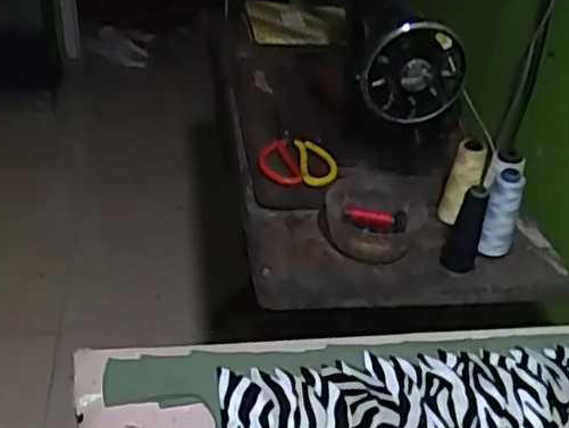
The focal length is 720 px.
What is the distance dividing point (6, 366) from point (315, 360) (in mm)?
1049

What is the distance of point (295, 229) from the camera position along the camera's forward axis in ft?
3.02

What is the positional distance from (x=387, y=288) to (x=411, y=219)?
9.7 cm

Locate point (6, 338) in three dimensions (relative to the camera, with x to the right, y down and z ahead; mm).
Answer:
(-612, 275, 1561)

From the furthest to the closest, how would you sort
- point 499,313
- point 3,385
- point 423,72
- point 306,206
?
point 3,385 > point 423,72 > point 306,206 > point 499,313

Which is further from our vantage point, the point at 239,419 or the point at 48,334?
the point at 48,334

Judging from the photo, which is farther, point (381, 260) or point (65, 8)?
point (65, 8)

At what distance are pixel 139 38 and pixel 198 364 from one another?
2015 mm

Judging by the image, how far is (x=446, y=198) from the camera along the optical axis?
0.95 metres

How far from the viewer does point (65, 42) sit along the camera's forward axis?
96.81 inches

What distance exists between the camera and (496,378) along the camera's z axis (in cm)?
71.0

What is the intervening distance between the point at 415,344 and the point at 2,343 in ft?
3.68

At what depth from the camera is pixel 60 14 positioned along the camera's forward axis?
98.07 inches

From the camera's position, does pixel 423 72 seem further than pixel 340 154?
Yes

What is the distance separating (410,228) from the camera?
0.87 m

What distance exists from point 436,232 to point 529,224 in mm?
155

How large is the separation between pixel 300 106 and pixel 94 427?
0.68 meters

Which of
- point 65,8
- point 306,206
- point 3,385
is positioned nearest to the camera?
point 306,206

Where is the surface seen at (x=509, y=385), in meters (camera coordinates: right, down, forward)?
(0.219, 0.167, 0.700)

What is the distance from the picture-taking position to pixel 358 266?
85.6 centimetres

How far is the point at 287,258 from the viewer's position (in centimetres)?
90.5

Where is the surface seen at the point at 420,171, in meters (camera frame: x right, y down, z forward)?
(0.195, -0.060, 1.034)

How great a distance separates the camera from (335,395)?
2.241 feet
